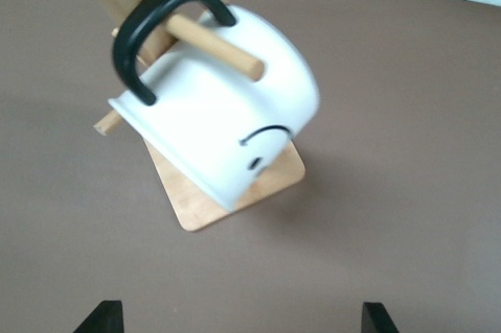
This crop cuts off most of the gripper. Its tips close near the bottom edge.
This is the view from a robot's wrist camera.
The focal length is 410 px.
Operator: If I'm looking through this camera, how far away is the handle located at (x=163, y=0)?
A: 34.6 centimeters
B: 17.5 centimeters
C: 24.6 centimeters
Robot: B
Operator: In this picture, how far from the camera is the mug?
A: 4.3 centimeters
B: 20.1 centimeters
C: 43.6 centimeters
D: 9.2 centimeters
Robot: B
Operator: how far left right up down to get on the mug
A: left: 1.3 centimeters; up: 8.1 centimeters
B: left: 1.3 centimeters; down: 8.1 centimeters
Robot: A
